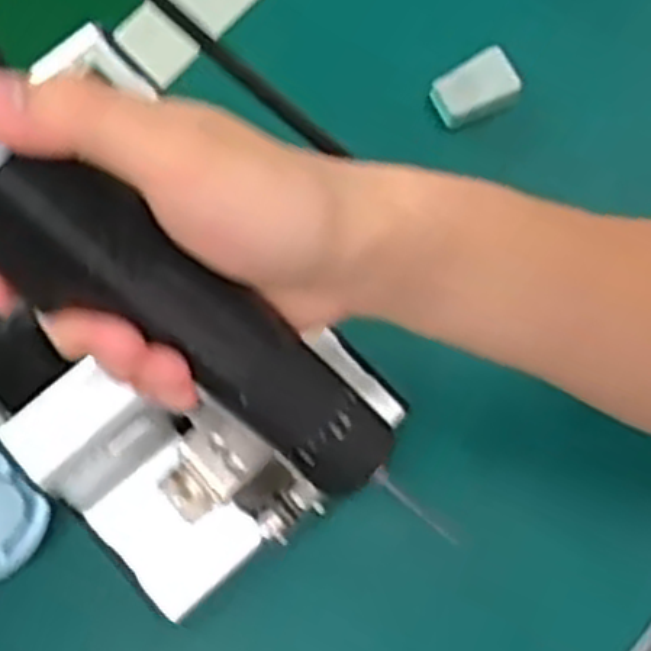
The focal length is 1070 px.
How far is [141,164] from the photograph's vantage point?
0.905 ft

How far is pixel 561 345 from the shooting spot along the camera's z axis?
0.39m

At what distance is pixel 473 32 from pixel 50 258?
52.3cm

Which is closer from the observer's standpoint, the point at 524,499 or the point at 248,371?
the point at 248,371

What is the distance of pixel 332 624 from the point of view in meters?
0.49

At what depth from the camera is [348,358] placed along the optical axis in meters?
0.43

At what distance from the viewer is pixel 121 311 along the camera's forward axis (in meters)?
0.31

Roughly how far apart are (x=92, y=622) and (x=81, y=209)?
0.25 metres

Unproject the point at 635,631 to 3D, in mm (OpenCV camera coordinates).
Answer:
(141, 139, 497)

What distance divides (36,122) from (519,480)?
0.31 meters

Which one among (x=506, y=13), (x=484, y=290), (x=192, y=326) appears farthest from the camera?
(x=506, y=13)

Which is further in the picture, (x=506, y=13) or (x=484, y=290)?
(x=506, y=13)

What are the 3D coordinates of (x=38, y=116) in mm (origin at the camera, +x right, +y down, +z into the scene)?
(-72, -52, 264)

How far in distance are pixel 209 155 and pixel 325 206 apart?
3.7 centimetres

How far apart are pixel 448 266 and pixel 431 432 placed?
0.522 feet

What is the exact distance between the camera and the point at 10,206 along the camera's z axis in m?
0.29

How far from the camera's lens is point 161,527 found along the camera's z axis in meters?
0.41

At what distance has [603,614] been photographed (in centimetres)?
49.7

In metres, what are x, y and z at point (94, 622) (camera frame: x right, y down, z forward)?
(-0.105, 0.135, 0.482)

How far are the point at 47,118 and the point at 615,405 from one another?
254 millimetres

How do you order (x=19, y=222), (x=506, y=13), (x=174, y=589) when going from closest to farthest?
(x=19, y=222) → (x=174, y=589) → (x=506, y=13)

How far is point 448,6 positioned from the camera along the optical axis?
0.72m

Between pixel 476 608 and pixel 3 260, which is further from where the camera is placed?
pixel 476 608
